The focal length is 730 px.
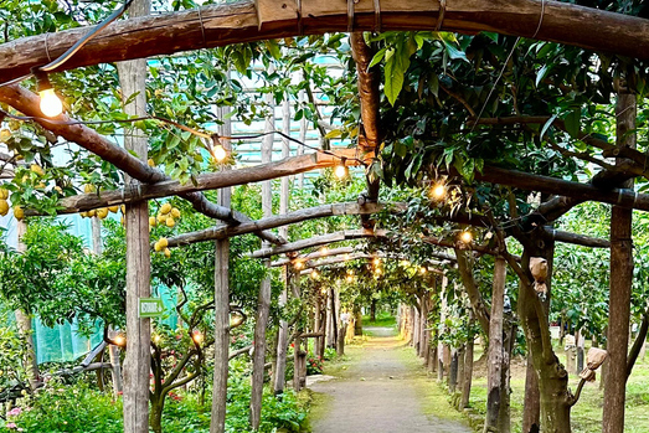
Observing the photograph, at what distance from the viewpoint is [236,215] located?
7.69m

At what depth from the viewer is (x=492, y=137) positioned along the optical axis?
13.4ft

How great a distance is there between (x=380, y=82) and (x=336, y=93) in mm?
1277

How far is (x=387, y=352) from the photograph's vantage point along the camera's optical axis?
86.5 ft

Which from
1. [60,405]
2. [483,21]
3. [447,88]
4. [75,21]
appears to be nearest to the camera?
[483,21]

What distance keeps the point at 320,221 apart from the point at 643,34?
12.3m

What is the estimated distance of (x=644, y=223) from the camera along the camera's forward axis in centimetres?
1004

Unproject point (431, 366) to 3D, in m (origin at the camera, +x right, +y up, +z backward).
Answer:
(2.76, -3.88, -18.75)

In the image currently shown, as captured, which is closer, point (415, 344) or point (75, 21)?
point (75, 21)

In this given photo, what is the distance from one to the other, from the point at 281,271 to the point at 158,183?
781 cm

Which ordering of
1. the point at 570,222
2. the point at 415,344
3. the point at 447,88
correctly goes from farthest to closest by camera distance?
1. the point at 415,344
2. the point at 570,222
3. the point at 447,88

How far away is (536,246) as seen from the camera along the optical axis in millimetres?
6560

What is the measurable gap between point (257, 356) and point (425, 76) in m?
7.24

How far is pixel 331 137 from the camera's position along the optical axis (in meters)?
5.00

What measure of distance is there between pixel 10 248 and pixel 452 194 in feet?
13.7

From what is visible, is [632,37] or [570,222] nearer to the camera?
[632,37]

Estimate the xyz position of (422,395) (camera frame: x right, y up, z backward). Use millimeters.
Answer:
(1951, -3547, -14423)

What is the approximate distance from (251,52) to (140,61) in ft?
6.76

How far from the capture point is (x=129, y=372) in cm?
528

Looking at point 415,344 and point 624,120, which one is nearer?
point 624,120

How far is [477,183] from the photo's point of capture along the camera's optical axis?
5.73 metres

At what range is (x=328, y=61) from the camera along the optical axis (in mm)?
12551

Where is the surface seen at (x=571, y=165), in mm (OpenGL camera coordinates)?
(1856, 382, -5360)
